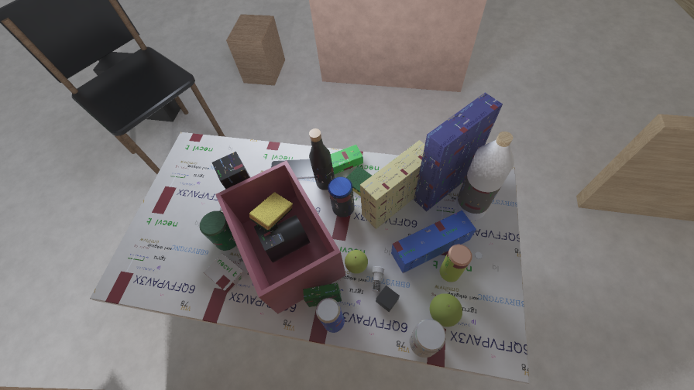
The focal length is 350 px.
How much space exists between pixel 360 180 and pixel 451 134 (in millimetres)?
347

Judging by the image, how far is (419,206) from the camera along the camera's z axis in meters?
1.013

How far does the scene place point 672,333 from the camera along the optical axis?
1.350m

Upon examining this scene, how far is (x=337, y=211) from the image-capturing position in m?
0.984

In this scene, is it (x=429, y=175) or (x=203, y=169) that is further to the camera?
(x=203, y=169)

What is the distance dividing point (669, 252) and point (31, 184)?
3.225m

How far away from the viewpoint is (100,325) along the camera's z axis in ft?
4.971

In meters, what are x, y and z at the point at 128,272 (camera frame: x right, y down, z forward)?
(-0.613, 0.218, 0.968)

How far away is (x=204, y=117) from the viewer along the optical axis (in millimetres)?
2116

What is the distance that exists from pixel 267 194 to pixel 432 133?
1.579ft

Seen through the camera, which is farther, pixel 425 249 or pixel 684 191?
pixel 684 191

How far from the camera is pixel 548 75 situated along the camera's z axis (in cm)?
210.1

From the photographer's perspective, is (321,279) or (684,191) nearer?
(321,279)

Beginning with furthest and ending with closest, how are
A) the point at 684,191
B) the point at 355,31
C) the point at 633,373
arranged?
the point at 355,31 → the point at 684,191 → the point at 633,373

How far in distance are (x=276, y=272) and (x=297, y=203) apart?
0.216 m

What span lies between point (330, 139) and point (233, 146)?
2.788 feet

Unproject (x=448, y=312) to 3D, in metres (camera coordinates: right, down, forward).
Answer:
(0.234, 0.269, 0.793)

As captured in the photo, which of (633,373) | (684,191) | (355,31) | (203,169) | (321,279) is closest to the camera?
(321,279)

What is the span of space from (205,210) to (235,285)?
0.877 feet

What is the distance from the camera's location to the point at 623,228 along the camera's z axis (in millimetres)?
1579

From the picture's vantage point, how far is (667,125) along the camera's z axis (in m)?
1.158

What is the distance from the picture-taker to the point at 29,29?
1374 millimetres

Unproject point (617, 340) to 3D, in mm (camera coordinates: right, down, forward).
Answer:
(1057, 570, 1350)
